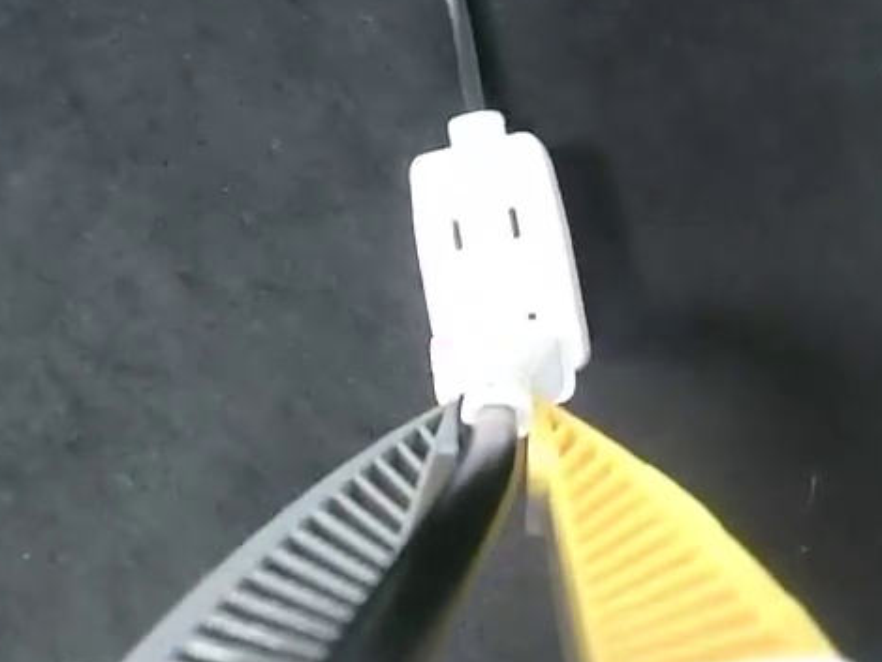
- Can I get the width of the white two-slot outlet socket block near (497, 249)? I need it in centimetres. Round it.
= 3
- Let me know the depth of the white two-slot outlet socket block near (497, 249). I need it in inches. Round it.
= 6
